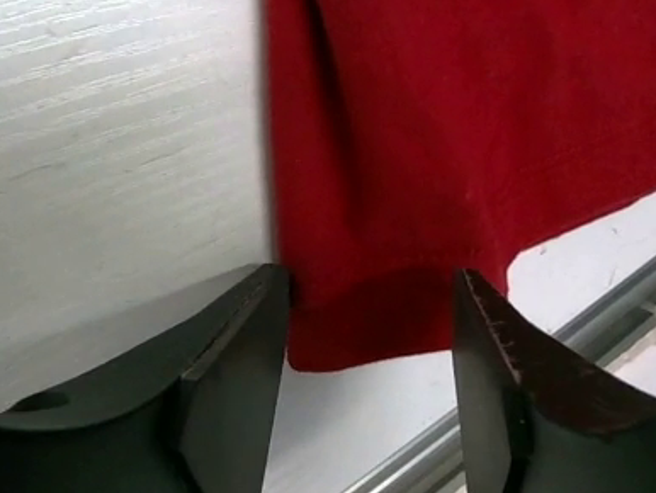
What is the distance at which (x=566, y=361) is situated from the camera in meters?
0.09

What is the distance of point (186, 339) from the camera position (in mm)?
103

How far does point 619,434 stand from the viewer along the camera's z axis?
1.61 inches

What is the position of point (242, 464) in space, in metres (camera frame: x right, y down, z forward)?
(-0.014, 0.037, 0.116)

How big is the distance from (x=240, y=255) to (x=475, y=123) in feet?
0.22

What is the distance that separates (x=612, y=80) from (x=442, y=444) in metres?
0.12

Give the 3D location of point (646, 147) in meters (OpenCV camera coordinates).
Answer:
(0.103, -0.032, 0.204)

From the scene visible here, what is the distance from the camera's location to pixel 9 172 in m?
0.12

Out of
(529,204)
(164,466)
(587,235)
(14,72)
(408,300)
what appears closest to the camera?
(164,466)

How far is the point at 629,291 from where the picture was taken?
251mm

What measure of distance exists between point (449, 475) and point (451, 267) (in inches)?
3.55

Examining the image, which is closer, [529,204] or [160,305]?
[160,305]

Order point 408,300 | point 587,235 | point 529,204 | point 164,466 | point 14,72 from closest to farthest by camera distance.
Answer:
point 164,466 < point 14,72 < point 408,300 < point 529,204 < point 587,235

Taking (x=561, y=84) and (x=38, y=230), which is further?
(x=561, y=84)

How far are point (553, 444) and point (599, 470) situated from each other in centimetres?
1.2

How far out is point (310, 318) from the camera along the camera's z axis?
0.526ft

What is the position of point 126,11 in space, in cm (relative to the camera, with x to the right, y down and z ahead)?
(-3.5, -4.2, 11.9)

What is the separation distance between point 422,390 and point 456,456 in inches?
1.41

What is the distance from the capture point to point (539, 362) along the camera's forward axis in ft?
0.29

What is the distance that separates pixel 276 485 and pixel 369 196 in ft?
0.27

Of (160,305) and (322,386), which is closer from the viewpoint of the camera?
(160,305)

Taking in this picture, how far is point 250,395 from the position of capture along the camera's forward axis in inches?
4.74

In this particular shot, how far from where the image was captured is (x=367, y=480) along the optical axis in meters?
0.20
